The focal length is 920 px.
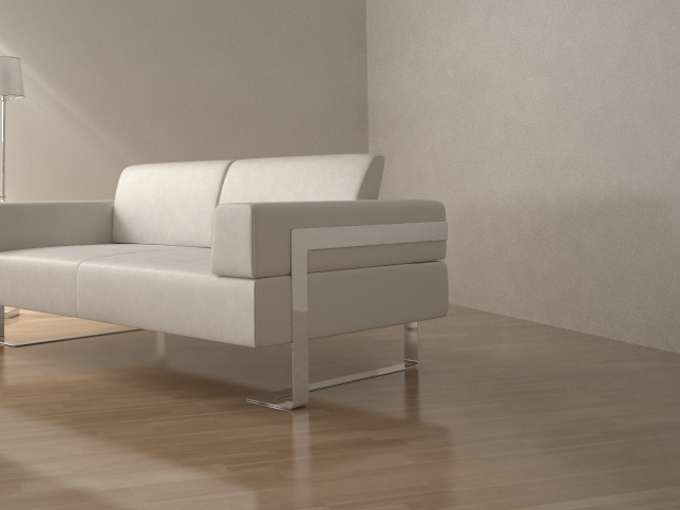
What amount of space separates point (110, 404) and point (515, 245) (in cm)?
239

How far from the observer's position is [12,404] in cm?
270

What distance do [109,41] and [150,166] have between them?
5.50ft

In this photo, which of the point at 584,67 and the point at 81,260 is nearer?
the point at 81,260

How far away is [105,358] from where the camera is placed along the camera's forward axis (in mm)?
3453

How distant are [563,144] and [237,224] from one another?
2059 mm

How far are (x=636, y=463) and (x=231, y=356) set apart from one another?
66.6 inches

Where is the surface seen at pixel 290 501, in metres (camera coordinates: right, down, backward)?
(-0.10, 0.48, -1.90)

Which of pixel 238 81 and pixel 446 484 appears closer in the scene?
pixel 446 484

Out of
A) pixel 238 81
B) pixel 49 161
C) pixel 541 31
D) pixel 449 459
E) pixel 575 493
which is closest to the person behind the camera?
pixel 575 493

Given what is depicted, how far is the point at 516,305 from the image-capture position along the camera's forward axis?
4.54 metres

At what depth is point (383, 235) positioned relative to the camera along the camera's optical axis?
115 inches

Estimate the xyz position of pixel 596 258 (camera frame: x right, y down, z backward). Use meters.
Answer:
(1.06, 0.00, -3.98)

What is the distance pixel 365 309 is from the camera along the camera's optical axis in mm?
2873

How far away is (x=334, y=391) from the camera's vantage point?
2910 millimetres

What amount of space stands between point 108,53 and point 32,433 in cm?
337

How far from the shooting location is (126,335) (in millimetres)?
4006

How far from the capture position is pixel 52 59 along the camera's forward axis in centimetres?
516

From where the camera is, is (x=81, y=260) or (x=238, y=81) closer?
(x=81, y=260)

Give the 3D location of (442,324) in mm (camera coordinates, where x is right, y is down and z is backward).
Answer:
(463, 307, -4323)

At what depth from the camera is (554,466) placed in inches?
84.8

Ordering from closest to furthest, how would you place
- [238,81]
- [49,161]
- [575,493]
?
1. [575,493]
2. [49,161]
3. [238,81]

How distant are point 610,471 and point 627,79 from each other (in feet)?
6.74
